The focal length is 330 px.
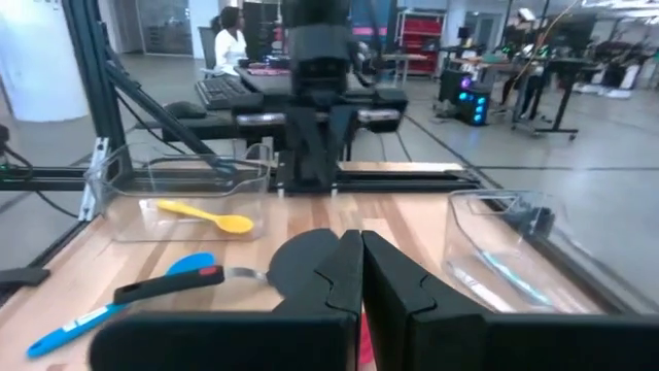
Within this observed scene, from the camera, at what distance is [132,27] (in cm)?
498.1

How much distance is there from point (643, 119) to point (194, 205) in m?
6.865

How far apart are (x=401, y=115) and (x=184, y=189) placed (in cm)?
47.3

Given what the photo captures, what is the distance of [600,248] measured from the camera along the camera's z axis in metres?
2.085

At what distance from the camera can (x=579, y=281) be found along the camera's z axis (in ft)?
1.523

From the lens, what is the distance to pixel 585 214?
2.480 metres

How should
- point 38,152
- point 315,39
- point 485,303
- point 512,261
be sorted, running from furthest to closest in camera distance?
point 38,152
point 512,261
point 485,303
point 315,39

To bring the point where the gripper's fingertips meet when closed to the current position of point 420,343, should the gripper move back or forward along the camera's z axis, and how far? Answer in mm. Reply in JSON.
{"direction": "back", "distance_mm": 56}

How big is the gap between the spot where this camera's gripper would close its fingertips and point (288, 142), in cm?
26.9

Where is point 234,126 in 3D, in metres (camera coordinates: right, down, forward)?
(-0.101, -0.063, 0.353)

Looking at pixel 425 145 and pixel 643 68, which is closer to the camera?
pixel 425 145

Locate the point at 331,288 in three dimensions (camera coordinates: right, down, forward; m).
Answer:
(0.000, 0.020, 0.065)

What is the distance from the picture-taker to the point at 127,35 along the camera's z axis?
502.5 cm

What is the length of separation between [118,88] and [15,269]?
0.331 meters

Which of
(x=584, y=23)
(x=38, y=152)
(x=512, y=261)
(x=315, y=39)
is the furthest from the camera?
(x=584, y=23)

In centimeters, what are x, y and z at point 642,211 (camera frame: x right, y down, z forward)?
(242.7, 20.1, 257.6)

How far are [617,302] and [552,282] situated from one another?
7.0cm

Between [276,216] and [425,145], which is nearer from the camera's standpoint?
[276,216]

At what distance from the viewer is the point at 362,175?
0.745m

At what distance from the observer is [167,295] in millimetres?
406

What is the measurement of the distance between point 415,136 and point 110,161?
3715mm

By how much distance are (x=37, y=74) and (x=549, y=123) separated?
6017 millimetres

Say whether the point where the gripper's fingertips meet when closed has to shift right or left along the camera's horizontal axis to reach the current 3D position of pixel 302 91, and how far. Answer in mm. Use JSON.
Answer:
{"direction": "left", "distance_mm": 39}

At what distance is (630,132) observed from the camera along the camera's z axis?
4710 mm

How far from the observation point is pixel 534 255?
1.722 ft

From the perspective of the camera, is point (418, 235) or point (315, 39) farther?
point (418, 235)

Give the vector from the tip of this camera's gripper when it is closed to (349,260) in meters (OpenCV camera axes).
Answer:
(-0.006, -0.001, -0.031)
